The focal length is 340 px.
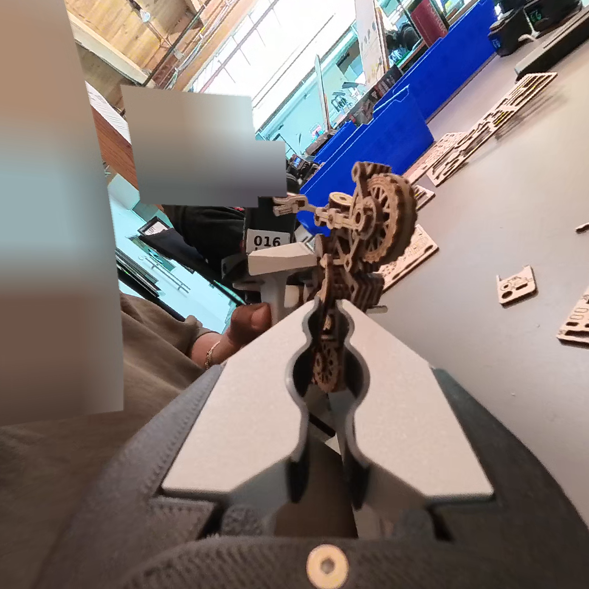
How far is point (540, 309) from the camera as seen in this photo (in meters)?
0.184

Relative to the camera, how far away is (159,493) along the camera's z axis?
6.3 centimetres

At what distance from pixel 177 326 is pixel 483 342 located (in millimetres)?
341

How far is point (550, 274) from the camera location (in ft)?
0.647

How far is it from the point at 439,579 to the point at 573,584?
0.022 meters

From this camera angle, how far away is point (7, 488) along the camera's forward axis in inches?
6.40

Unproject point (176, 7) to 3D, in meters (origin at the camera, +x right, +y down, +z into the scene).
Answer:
(-1.463, -3.634, 5.131)

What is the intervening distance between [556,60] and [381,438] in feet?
2.007

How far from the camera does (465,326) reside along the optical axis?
0.729 ft

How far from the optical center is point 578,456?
0.384 feet

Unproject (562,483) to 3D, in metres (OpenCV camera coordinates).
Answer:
(0.105, 0.075, 0.114)

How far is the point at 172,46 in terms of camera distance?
17.159 ft

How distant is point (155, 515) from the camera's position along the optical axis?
59 mm

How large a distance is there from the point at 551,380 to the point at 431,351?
0.087 metres

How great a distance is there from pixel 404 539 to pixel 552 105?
0.486 m

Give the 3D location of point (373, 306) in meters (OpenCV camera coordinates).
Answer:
(0.039, 0.008, 0.161)

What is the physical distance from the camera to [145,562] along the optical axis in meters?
0.052
